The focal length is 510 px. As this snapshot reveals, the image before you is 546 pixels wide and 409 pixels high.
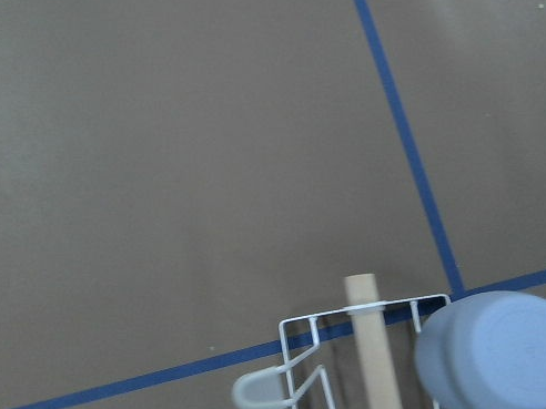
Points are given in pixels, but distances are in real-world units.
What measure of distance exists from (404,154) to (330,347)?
0.552ft

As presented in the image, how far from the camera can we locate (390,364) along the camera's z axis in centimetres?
23.1

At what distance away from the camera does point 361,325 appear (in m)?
0.23

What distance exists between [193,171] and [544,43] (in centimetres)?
31.3

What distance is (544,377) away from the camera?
0.23 m

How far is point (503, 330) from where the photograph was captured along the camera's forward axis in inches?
9.65

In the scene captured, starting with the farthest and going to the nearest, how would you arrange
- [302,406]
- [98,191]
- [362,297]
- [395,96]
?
[98,191]
[395,96]
[302,406]
[362,297]

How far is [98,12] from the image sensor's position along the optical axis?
501mm

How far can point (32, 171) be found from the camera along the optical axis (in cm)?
48.0

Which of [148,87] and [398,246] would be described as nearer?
[398,246]

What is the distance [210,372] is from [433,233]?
212 mm

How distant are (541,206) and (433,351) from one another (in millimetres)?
188

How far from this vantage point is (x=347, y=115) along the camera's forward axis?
438 millimetres

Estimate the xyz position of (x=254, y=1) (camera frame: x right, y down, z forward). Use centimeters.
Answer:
(-1.6, -18.4, 47.4)

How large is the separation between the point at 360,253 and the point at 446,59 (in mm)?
180

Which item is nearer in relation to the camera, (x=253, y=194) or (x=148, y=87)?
(x=253, y=194)

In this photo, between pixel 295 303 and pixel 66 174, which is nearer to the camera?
pixel 295 303

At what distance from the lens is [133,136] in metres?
0.47

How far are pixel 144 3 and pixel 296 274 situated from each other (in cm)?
29.2

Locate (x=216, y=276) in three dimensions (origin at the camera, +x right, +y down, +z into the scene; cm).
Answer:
(-4.7, 6.0, 43.1)

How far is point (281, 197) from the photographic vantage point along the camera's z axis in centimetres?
43.4

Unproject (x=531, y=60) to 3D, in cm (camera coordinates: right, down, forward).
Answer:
(21.3, -11.9, 41.9)

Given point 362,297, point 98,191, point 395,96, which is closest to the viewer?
point 362,297
